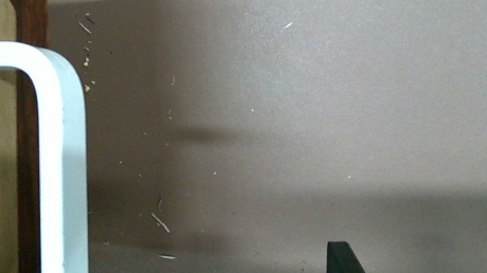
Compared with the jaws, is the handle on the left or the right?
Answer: left
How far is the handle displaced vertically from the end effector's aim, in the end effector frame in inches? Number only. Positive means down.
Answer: -2.9
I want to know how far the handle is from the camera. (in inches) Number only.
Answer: 4.6
